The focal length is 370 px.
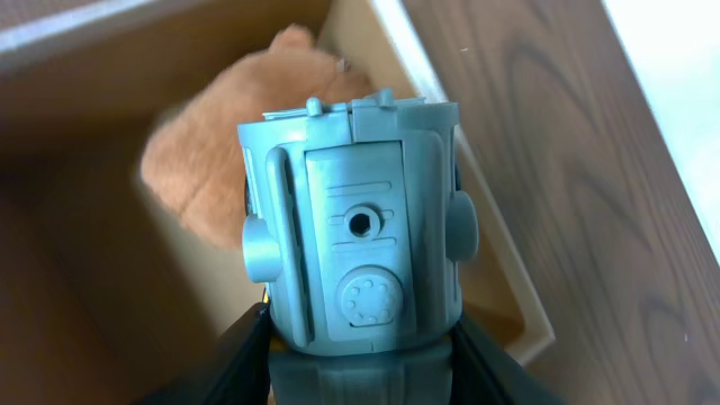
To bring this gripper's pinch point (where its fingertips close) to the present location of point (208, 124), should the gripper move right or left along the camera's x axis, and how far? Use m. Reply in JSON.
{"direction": "left", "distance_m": 0.056}

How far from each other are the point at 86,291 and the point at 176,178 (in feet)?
0.35

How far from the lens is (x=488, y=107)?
0.894 feet

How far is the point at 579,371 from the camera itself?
0.29m

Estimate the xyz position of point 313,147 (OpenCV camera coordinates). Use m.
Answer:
(-0.008, -0.009, 0.065)

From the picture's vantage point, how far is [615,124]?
308 mm

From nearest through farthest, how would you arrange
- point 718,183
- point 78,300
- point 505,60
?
point 78,300, point 505,60, point 718,183

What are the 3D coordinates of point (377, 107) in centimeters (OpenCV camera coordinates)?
(0.4, -1.6, 6.4)

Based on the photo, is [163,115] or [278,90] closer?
[278,90]

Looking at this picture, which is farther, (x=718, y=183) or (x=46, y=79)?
(x=718, y=183)

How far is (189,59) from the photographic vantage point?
0.16m

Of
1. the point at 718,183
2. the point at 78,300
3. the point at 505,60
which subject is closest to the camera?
the point at 78,300

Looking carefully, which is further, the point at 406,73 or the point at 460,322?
the point at 406,73

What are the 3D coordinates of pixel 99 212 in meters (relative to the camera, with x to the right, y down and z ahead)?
(-0.140, 0.006, 0.198)

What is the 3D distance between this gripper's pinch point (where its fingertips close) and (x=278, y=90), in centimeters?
9.7

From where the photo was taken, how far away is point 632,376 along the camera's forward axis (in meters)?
0.30

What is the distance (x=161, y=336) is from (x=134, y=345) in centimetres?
1.4

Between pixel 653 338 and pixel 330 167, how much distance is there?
1.240 ft

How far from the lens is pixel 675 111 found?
297mm

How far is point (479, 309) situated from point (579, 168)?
0.596ft

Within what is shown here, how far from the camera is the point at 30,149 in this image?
169 millimetres

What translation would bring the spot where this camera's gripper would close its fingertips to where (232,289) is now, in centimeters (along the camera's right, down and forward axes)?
(-7.3, 1.8, 12.0)

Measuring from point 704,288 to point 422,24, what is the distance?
34.8 centimetres

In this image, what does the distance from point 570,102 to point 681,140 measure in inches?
4.04

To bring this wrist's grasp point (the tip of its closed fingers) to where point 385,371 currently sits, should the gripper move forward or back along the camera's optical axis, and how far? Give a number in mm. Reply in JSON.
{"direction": "back", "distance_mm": 22}

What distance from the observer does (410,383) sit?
0.242 feet

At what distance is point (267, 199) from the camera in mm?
71
